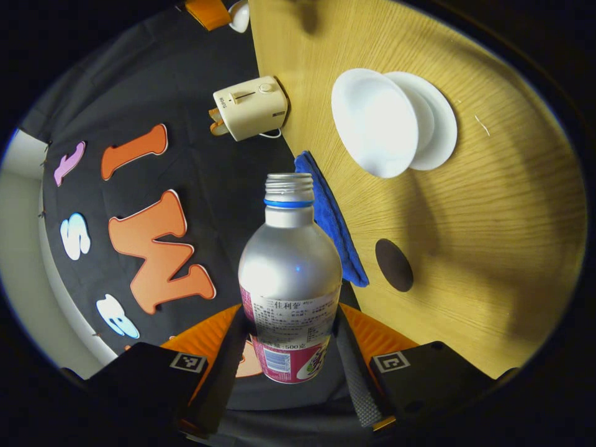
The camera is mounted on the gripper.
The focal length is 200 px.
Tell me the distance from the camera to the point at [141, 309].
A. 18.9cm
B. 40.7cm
B.
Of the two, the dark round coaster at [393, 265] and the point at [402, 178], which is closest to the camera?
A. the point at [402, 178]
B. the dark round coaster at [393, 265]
A.
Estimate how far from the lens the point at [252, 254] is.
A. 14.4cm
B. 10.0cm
B.
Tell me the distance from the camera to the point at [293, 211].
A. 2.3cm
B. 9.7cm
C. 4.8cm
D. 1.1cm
B.
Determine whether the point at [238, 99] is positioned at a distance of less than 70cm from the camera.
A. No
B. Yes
B.
